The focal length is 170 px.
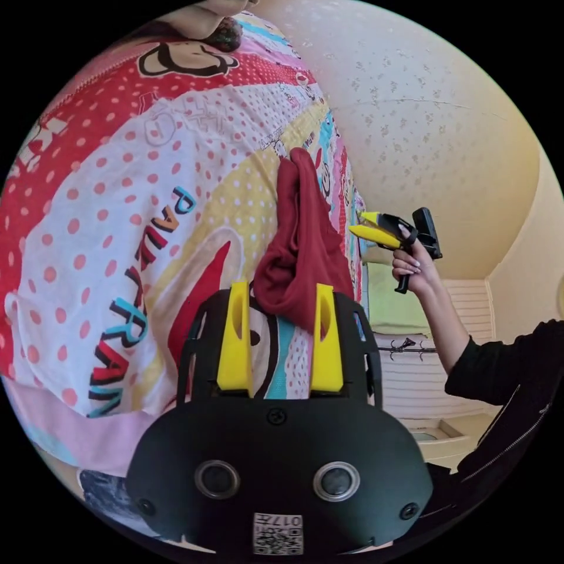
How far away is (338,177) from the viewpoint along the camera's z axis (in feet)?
3.011

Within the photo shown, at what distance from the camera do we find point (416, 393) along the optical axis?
207.0cm

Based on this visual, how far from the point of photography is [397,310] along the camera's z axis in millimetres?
2361

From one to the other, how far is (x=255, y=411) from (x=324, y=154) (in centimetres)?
86.7

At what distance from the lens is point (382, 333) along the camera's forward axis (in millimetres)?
2579

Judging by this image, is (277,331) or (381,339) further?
(381,339)

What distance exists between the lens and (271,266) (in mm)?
257

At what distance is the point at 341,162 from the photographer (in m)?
1.060

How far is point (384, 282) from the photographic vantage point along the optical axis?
8.423 ft

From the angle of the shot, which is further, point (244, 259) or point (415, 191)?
point (415, 191)

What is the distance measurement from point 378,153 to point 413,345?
9.375 ft

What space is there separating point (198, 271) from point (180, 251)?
0.090 ft

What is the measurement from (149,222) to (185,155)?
0.086 m

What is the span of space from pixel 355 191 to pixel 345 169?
0.437 metres

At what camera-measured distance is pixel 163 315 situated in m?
0.114

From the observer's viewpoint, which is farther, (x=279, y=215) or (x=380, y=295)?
(x=380, y=295)

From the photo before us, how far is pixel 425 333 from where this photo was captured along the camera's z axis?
2.233 m

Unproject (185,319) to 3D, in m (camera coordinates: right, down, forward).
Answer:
(-0.092, 0.029, 0.136)

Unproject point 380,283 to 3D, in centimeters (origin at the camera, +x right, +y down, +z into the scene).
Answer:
(166.5, -7.7, 258.7)

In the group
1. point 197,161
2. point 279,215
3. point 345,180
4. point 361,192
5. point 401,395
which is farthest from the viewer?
point 401,395

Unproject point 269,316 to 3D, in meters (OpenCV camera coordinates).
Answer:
(-0.023, 0.045, 0.259)

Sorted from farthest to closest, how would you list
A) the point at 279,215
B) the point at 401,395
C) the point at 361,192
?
the point at 401,395, the point at 361,192, the point at 279,215

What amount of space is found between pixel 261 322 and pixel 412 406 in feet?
12.251
